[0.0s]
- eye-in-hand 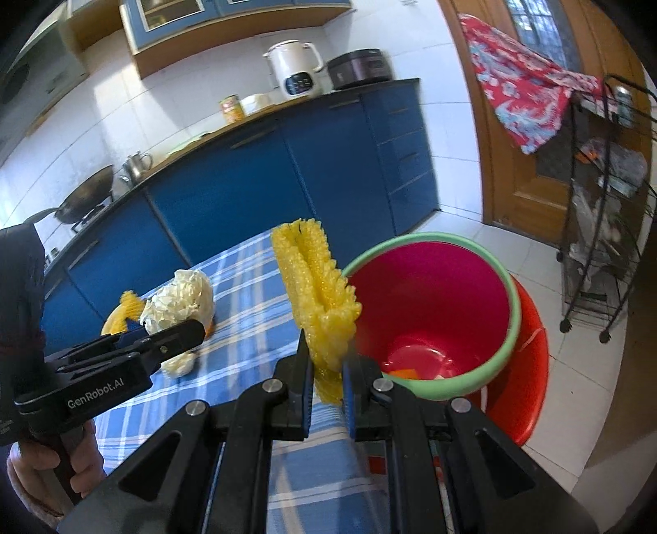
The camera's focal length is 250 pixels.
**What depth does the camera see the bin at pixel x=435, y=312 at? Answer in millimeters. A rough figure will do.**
418 mm.

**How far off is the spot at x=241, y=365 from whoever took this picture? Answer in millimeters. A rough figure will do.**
256 mm.

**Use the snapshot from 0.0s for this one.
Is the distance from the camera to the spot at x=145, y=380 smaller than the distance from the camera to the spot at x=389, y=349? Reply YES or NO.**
YES.

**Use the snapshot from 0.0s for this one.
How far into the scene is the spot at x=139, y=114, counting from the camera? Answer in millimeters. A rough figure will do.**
754 mm.

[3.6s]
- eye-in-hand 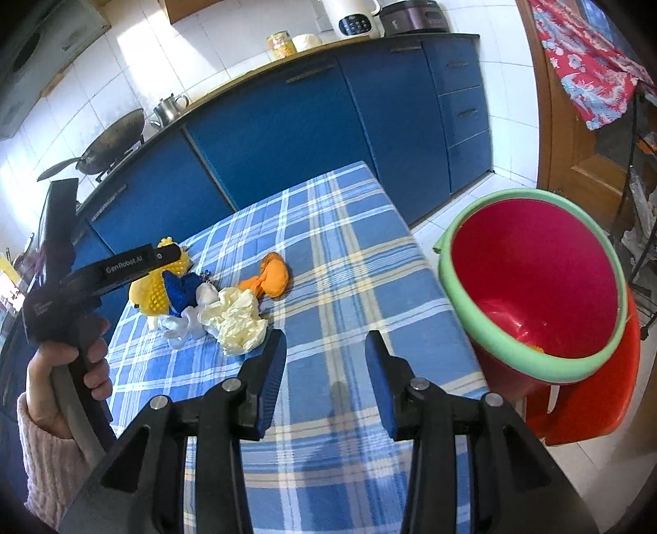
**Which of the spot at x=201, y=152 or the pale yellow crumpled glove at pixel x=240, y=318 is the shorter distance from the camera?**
The pale yellow crumpled glove at pixel x=240, y=318.

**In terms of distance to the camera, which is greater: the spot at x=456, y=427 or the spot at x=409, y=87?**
The spot at x=409, y=87.

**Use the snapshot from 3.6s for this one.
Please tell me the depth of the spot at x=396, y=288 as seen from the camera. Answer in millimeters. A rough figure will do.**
210 mm.

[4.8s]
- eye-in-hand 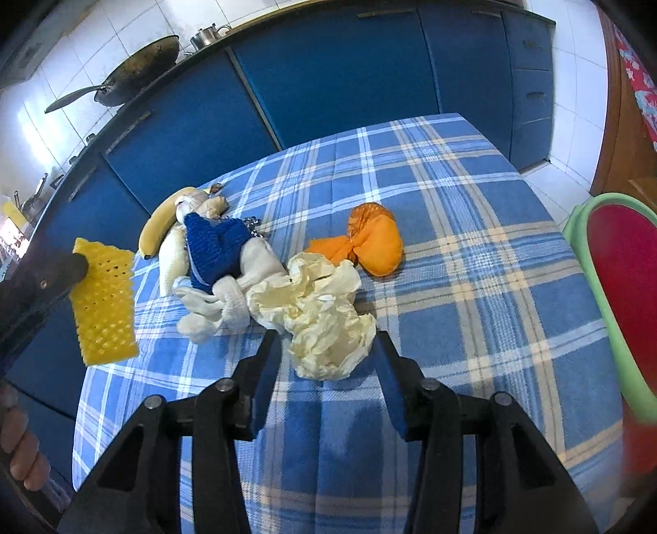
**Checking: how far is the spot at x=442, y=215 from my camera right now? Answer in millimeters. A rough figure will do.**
172 mm.

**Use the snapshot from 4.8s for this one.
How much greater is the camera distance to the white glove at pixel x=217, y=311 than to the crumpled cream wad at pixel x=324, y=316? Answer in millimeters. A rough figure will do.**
26 mm.

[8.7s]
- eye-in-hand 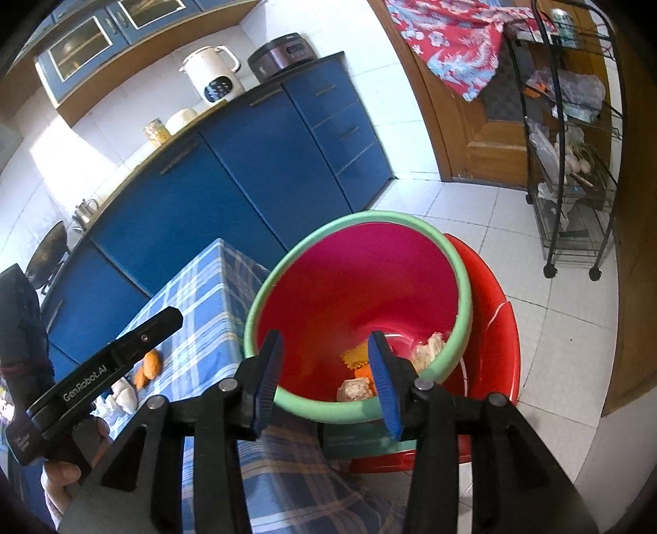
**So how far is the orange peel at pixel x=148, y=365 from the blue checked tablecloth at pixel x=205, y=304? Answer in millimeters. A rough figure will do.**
127 mm.

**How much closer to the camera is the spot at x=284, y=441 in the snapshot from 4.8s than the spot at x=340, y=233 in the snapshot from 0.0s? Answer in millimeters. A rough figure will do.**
905 mm.

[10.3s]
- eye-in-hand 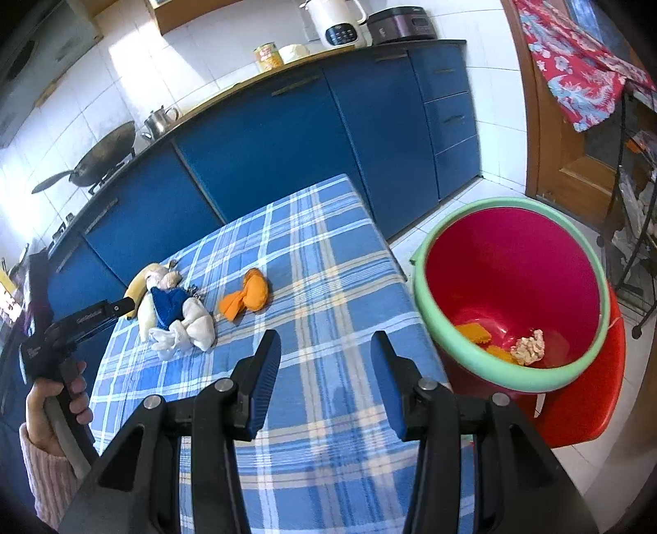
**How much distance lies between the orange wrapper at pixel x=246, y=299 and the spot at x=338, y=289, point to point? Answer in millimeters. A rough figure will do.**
99 mm.

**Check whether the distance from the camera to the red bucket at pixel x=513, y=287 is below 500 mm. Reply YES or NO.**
YES.

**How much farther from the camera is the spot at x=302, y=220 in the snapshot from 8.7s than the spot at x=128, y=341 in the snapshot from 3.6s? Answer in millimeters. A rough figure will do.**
676 mm.

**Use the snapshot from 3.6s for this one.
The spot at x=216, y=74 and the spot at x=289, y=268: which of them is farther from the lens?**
The spot at x=216, y=74.

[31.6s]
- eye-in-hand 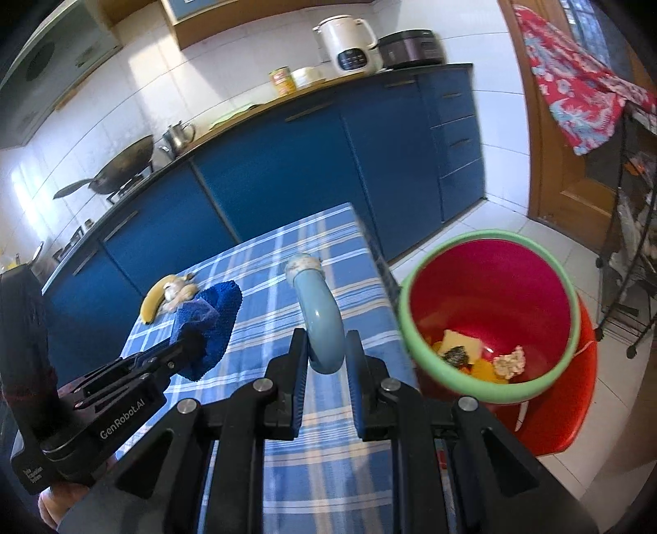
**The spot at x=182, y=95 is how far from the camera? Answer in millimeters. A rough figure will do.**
794 mm.

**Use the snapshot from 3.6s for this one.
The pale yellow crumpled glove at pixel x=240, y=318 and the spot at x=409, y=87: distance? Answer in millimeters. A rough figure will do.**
902 mm.

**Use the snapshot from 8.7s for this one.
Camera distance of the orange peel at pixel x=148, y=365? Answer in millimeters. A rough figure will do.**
267 mm.

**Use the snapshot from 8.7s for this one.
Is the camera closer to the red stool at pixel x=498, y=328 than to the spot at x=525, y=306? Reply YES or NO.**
YES.

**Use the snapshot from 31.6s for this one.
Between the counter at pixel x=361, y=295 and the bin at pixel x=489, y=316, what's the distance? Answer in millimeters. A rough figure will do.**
280 mm.

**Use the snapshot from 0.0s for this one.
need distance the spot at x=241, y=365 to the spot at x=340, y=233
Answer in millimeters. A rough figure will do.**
822 mm.

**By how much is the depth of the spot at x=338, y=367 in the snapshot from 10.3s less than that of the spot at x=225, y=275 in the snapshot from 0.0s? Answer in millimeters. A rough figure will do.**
242 mm.

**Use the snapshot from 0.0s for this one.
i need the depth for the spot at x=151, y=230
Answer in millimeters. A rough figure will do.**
612 mm.

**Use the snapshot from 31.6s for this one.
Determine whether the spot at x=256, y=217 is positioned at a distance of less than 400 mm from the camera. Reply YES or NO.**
NO.

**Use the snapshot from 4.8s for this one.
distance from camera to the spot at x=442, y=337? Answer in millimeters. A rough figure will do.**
124 mm.

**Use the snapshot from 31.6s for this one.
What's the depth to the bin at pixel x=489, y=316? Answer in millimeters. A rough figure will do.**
391 mm.

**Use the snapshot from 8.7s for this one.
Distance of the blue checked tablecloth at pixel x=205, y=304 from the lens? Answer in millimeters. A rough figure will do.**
330 mm.

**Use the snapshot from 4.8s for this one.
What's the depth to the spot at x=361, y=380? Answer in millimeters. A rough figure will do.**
126 mm.

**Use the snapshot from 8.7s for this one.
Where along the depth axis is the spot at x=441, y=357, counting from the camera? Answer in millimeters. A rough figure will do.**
171 mm.

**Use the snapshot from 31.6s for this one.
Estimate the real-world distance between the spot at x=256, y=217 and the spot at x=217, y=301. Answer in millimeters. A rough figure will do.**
602 mm.

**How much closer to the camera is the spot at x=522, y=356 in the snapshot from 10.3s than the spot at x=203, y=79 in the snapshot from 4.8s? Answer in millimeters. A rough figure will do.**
75 mm.

